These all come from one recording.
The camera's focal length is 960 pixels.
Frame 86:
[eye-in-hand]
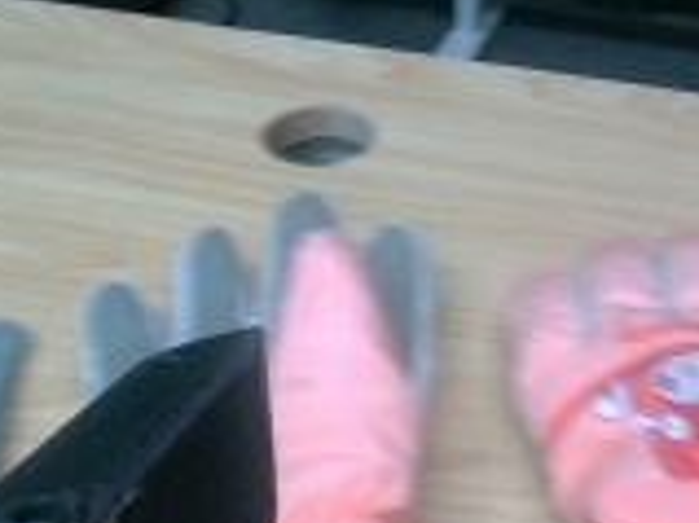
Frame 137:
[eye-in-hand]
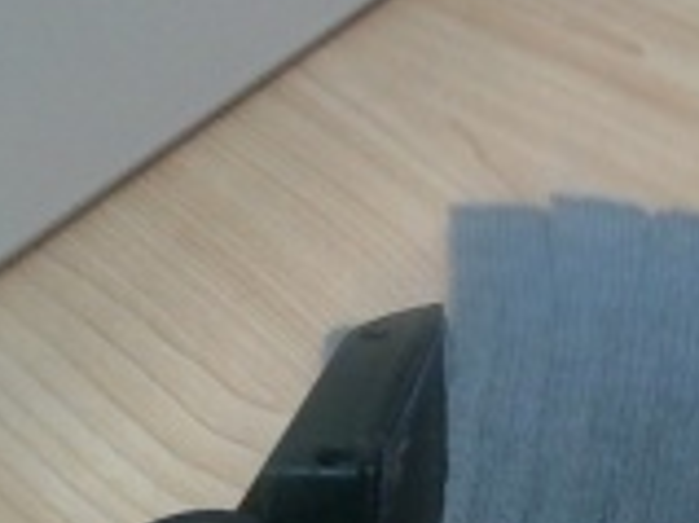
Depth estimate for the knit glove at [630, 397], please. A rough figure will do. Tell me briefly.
About 8 in.

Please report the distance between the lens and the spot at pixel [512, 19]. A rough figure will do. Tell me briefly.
Approximately 12 in.

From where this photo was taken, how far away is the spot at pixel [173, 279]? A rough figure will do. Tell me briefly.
Looks like 10 in.

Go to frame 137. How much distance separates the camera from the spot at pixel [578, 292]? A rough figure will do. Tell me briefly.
Depth: 8 in.

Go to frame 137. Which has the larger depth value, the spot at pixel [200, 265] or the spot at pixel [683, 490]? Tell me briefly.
The more distant is the spot at pixel [200, 265].

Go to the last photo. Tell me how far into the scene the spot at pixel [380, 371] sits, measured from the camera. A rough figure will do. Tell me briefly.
It's 4 in away.

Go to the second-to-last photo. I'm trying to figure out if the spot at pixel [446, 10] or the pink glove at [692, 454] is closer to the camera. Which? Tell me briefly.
Looks like the pink glove at [692, 454].

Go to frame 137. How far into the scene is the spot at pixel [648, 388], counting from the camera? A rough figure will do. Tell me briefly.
Close to 8 in.

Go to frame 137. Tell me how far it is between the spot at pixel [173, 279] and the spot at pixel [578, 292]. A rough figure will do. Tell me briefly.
4 in

